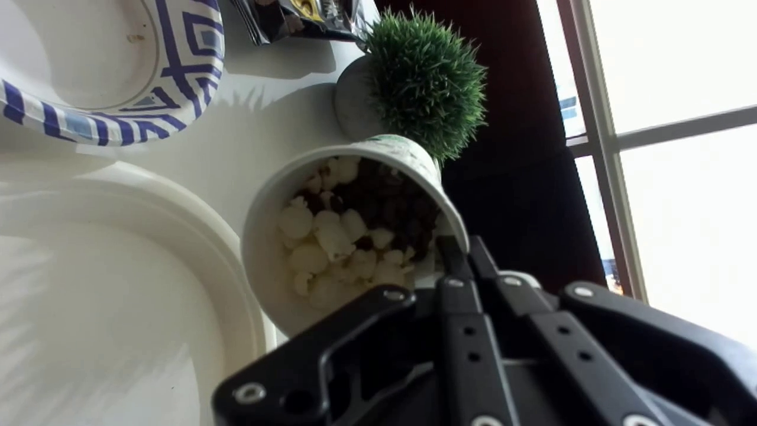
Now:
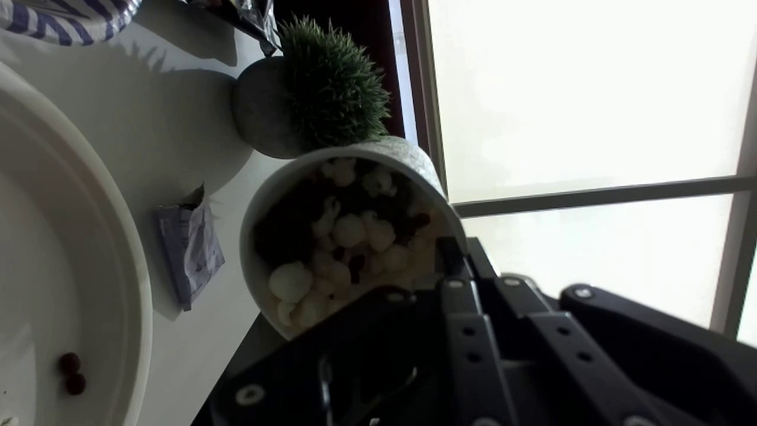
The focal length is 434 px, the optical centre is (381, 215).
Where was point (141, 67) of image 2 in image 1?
[243, 111]
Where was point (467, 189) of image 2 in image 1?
[641, 114]
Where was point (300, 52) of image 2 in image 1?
[379, 55]
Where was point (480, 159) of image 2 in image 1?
[657, 75]
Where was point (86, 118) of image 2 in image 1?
[203, 172]
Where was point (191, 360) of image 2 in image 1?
hidden
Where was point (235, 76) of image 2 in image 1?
[334, 80]
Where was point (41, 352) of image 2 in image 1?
[197, 356]
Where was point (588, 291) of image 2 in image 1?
on the gripper
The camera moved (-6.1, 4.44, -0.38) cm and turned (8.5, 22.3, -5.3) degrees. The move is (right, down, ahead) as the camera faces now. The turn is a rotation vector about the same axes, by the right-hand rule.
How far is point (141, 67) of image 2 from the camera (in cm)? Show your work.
Match in image 1: (243, 111)
Lens distortion: small
With the camera's turn undone = (243, 111) rotated by (-8.5, -22.3, 5.3) degrees = (37, 138)
Disparity in x = 37 - 141 = -104 px
Pixels from centre = 37 - 381 = -344 px
Depth = (focal length × move right - pixels from centre × move ahead) / disparity = (434 × (-6.1) - (-344) × (-0.38)) / (-104) = (-2647.4 - 130.72) / (-104) = -2778.12 / (-104) = 26.7 cm
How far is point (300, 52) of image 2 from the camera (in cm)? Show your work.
Match in image 1: (379, 55)
Lens distortion: small
With the camera's turn undone = (379, 55) rotated by (-8.5, -22.3, 5.3) degrees = (218, 109)
Disparity in x = 218 - 300 = -82 px
Pixels from centre = 218 - 381 = -163 px
Depth = (focal length × move right - pixels from centre × move ahead) / disparity = (434 × (-6.1) - (-163) × (-0.38)) / (-82) = (-2647.4 - 61.94) / (-82) = -2709.34 / (-82) = 33.0 cm
